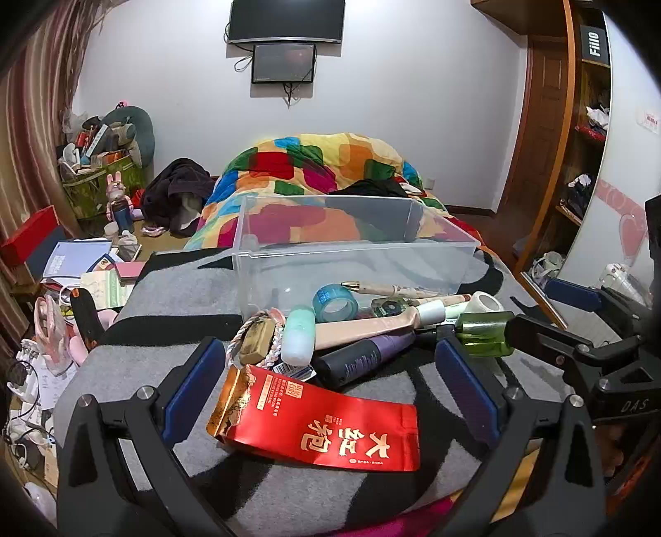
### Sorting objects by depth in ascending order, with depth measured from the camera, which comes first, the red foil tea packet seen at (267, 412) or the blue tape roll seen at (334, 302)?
the red foil tea packet

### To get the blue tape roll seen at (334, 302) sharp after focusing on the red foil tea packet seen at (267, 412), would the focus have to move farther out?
yes

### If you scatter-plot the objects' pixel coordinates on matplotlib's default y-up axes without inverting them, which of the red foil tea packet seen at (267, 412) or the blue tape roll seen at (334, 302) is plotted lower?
the blue tape roll

